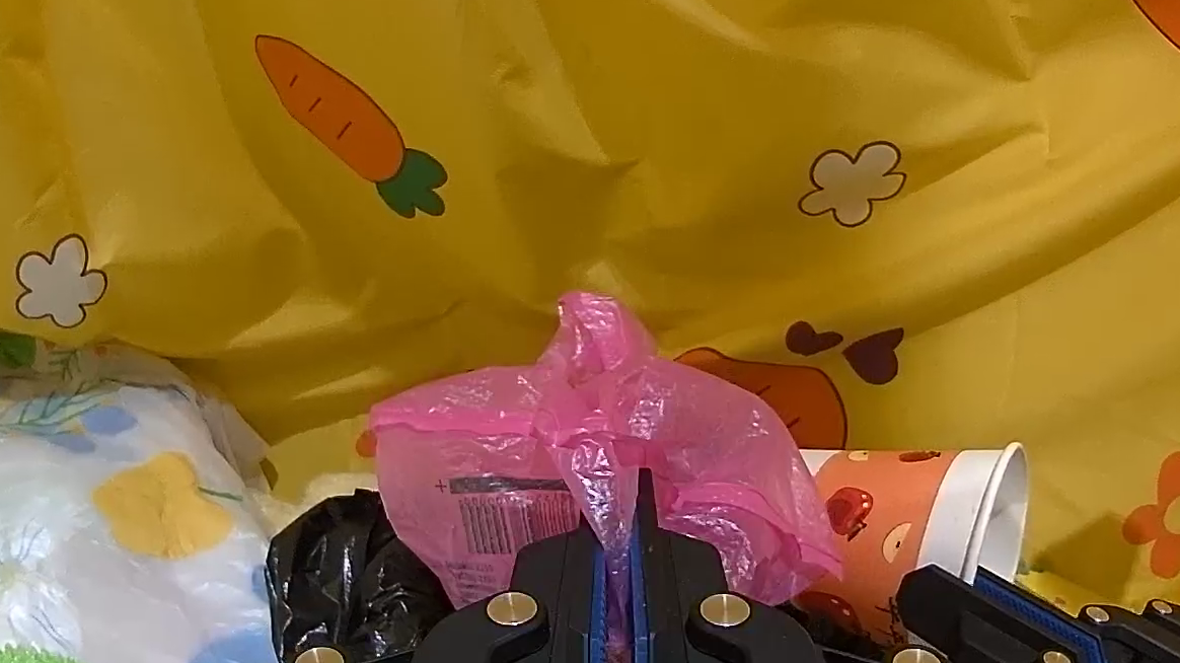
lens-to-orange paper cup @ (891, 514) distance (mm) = 150
